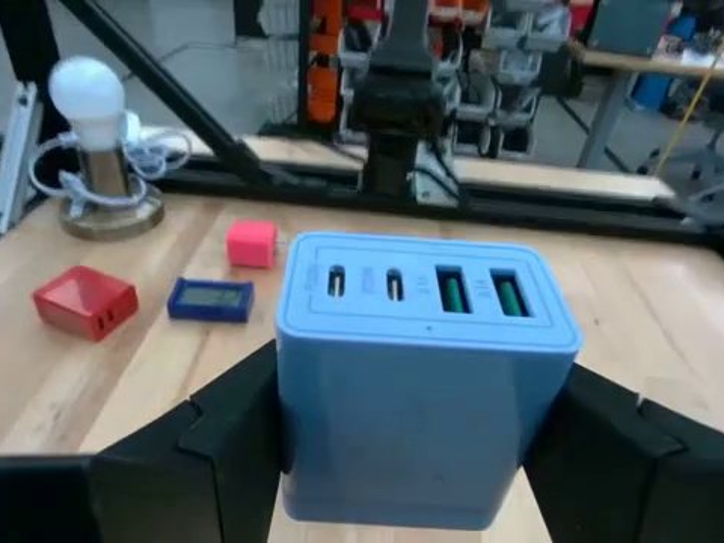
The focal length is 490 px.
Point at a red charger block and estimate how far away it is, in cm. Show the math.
Pixel: (85, 302)
Edges: (44, 285), (128, 319)
Span in the image = √((128 − 44)² + (319 − 285)²) = 91 px
Actual span ≈ 6.3 cm
Depth = focal length × actual span ÷ span in the image = 490 × 6.3 ÷ 91 = 33.9 cm
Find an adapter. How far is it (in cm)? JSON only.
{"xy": [430, 340], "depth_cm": 6.9}
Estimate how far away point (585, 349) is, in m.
0.387
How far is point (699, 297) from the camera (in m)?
0.454
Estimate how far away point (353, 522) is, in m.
0.098
